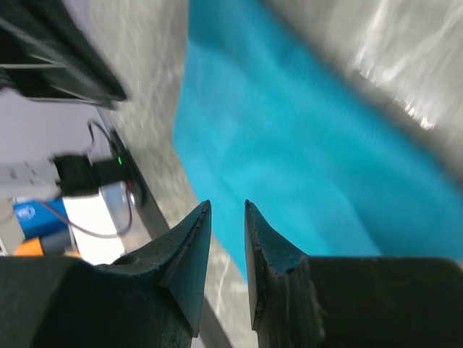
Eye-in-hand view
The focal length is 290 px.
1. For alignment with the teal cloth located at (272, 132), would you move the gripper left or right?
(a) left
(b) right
b
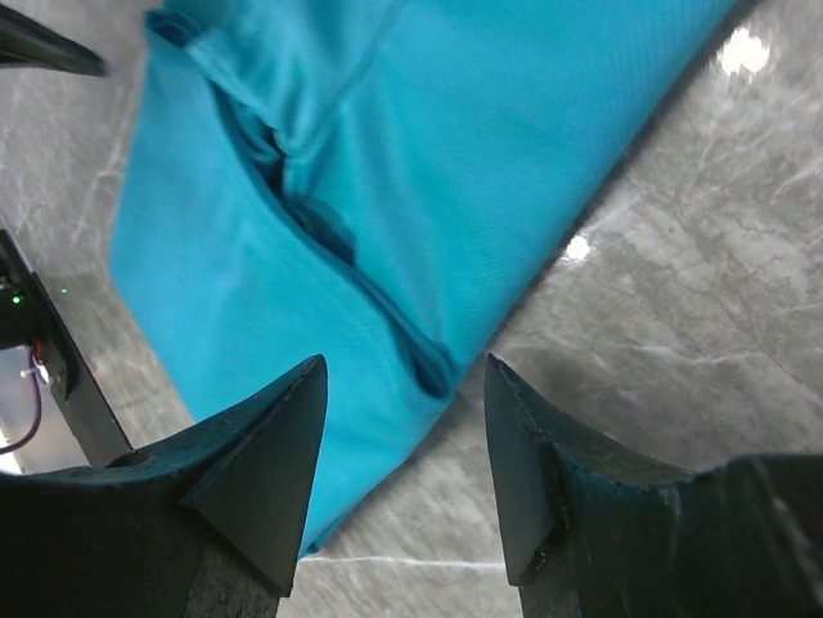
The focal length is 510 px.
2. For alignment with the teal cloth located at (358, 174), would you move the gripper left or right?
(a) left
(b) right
a
